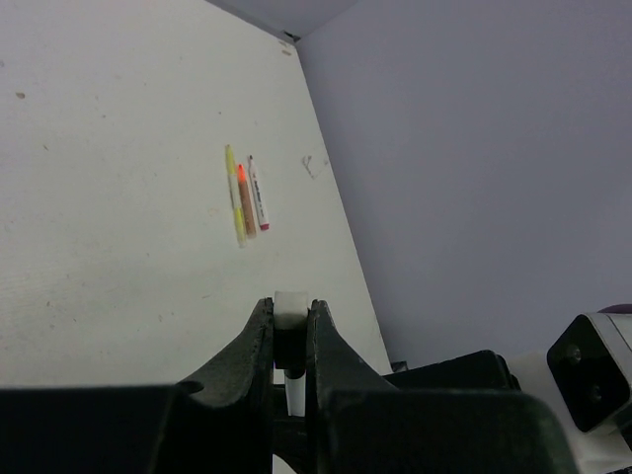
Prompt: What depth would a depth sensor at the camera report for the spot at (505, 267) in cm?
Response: 70 centimetres

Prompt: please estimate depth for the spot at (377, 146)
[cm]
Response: 79 centimetres

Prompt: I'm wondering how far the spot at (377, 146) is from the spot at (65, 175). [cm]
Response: 58 centimetres

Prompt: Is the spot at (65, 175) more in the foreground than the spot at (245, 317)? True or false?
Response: True

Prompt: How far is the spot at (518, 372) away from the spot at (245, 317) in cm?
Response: 35 centimetres

